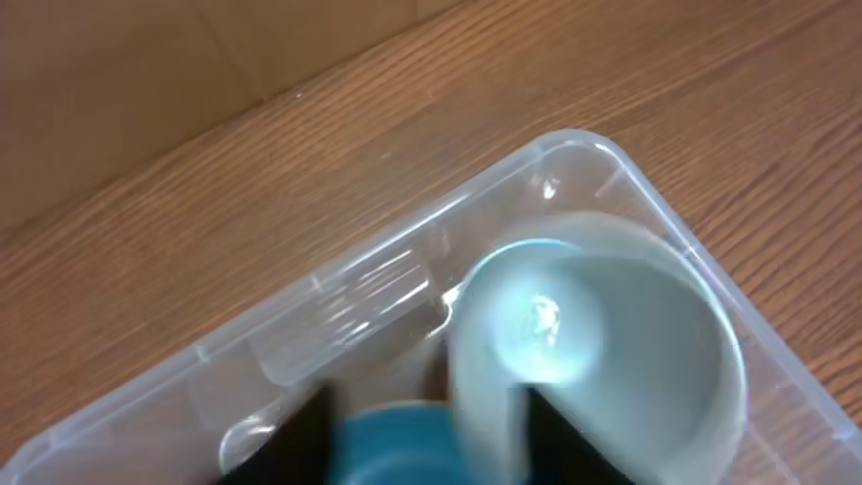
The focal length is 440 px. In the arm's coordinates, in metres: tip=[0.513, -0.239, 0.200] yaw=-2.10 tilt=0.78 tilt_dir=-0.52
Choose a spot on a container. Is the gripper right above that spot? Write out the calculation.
Container: pixel (348, 328)
Spot straight below the gripper: (433, 392)
Offset right in the picture: about -0.040 m
Offset up in the picture: about 0.030 m
Picture right, in the arm's axes = (cos(yaw), sin(yaw)) = (cos(-2.10), sin(-2.10)) = (-0.505, -0.863)
Picture up, in the arm's axes = (-sin(yaw), cos(yaw)) = (0.863, -0.505)
Move = offset right * picture right + offset up * picture up = -0.040 * (-0.505, -0.863) + 0.030 * (0.863, -0.505) = (0.046, 0.019) m
Goal = tip + move = (0.513, -0.239) + (0.046, 0.019) = (0.559, -0.220) m
Length of the move = sqrt(0.046^2 + 0.019^2) = 0.050 m
Lined up (within 0.02 m)? 0.050 >= 0.02, so no
